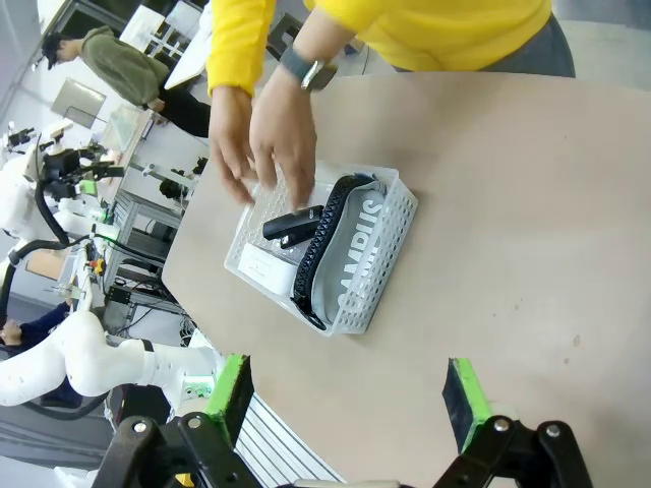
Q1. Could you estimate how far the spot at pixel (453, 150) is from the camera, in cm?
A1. About 46.2 centimetres.

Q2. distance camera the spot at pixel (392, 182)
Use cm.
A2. Somewhere near 43.2 centimetres.

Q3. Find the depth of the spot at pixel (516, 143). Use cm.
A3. The depth is 40.0 centimetres.

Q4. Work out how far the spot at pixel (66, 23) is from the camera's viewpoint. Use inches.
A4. Close to 159.3 inches.

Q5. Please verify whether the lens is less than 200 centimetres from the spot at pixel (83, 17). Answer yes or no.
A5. No.

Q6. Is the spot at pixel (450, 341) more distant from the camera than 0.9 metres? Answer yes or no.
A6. No.

